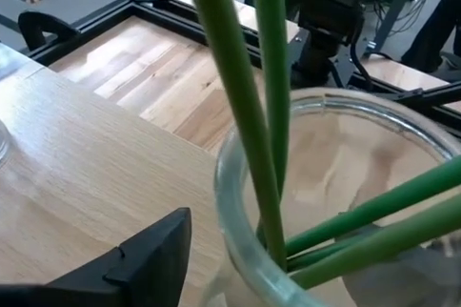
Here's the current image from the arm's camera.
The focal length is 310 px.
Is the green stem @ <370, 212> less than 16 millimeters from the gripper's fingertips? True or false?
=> False.
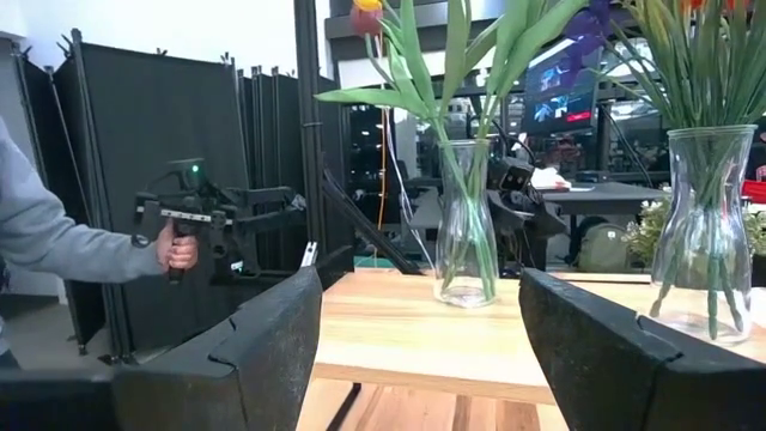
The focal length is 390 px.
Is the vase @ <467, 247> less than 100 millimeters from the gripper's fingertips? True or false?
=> False.
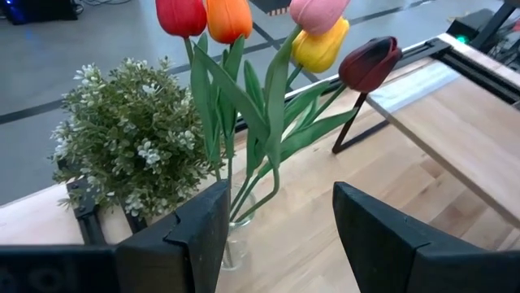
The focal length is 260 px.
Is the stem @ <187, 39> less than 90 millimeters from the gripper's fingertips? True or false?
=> False.
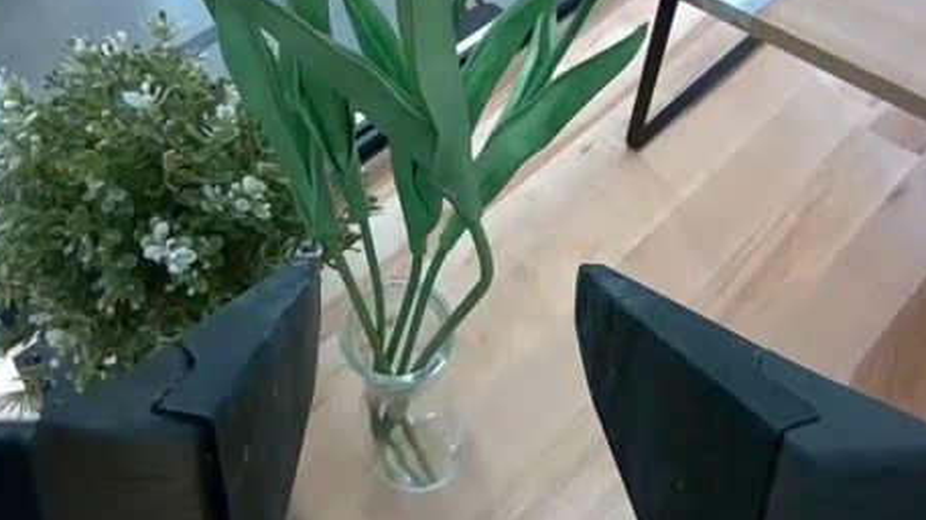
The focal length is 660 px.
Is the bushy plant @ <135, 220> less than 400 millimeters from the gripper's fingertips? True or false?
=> True.
